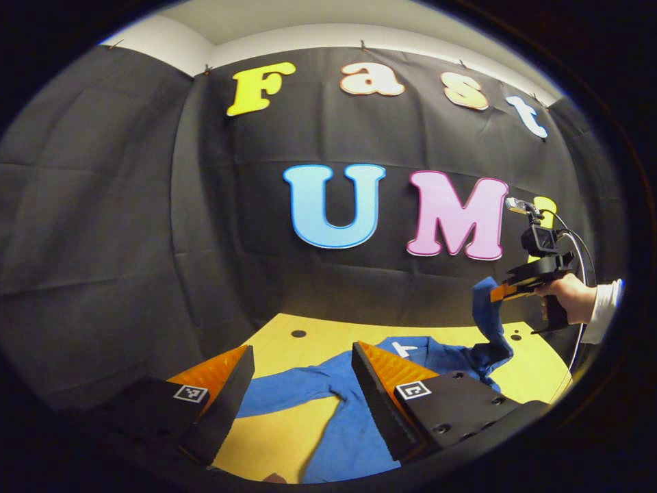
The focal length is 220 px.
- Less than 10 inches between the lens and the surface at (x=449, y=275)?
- No
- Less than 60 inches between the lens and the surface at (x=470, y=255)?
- Yes
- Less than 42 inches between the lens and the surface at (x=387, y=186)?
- Yes
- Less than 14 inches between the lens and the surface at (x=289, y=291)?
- No
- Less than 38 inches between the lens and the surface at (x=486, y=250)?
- Yes
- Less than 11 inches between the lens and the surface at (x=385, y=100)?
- No
